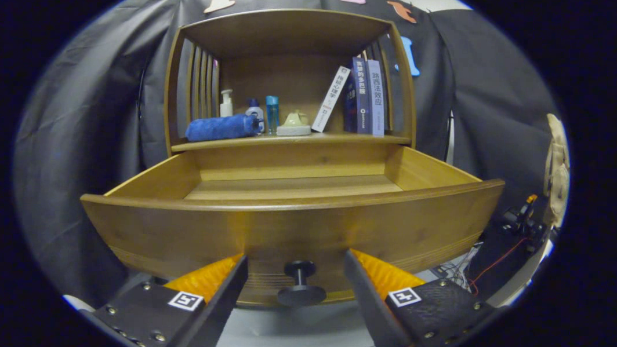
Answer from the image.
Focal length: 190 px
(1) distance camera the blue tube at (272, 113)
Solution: ~58 cm
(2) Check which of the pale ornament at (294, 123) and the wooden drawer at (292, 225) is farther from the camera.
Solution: The pale ornament
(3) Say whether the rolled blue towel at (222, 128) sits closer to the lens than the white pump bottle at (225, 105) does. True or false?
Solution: True
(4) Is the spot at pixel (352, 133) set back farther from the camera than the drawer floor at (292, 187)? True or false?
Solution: True
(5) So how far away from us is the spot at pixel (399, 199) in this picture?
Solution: ~13 cm
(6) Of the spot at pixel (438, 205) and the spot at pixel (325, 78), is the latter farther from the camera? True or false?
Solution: True
